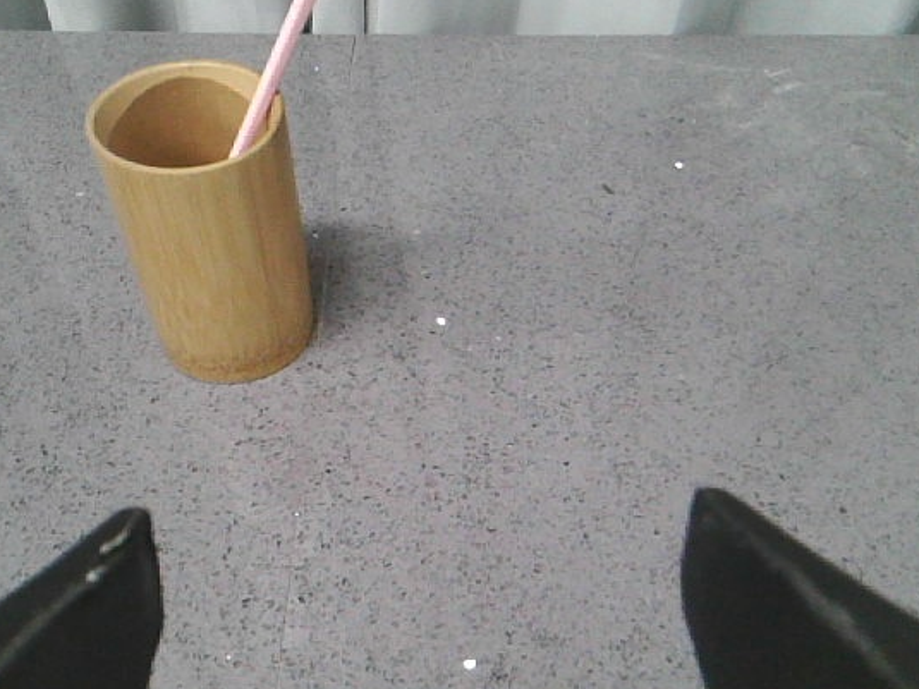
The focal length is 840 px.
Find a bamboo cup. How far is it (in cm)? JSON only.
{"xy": [208, 220], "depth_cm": 33.0}
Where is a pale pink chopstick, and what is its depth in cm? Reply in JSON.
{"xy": [289, 28], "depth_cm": 33.6}
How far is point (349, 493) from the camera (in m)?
0.37
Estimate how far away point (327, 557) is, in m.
0.35
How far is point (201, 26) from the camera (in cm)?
65.8
